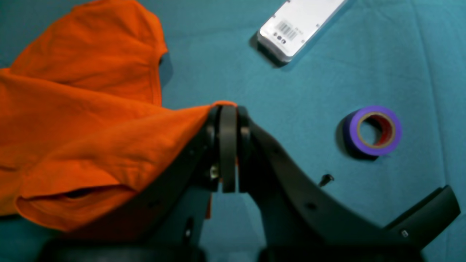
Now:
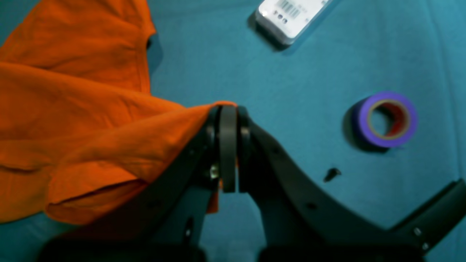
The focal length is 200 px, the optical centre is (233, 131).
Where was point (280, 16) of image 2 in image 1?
[279, 37]
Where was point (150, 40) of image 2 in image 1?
[162, 58]
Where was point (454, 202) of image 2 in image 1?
[439, 207]
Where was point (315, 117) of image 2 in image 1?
[311, 127]
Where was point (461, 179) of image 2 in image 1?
[447, 185]
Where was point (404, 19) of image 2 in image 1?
[392, 38]
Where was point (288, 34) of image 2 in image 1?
[286, 53]
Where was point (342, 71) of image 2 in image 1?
[334, 86]
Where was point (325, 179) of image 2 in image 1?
[320, 184]
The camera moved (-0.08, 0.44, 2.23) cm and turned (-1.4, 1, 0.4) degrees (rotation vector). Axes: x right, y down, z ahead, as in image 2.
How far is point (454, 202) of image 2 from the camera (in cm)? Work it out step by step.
In image 1: (439, 207)
Lens distortion: too large to triangulate
Depth ~ 18.8 cm
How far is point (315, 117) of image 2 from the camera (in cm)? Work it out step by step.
In image 1: (311, 127)
Lens distortion: small
Corrected for the turn = (311, 127) rotated by (1.4, -1, -0.4) degrees = (307, 122)
Shift in x = 307 - 315 = -8 px, too small to triangulate
Depth ~ 20.1 cm
